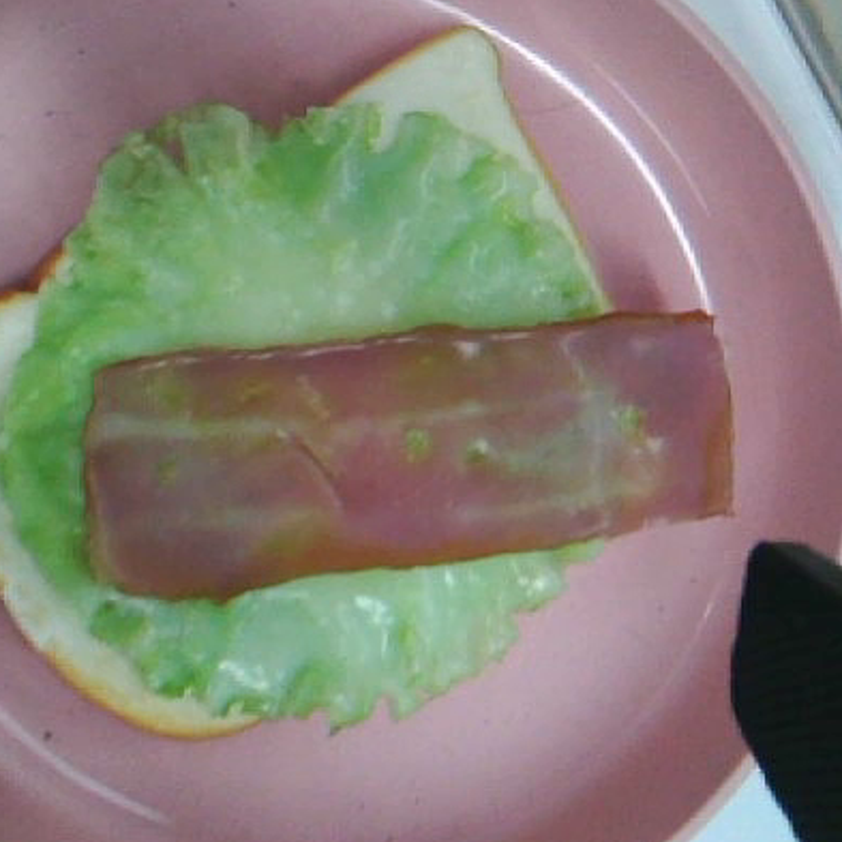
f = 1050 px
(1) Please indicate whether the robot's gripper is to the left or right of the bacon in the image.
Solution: left
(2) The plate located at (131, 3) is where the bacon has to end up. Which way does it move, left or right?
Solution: left
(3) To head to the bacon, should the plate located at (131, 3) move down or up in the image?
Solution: down
